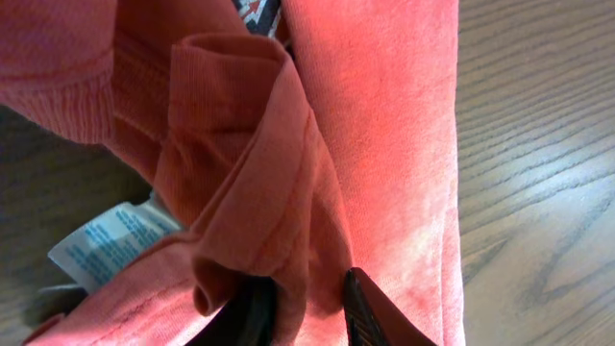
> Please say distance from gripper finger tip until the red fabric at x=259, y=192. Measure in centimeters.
3.6 cm
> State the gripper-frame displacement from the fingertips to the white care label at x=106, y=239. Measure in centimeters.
left 5.8 cm; up 1.6 cm; forward 0.1 cm
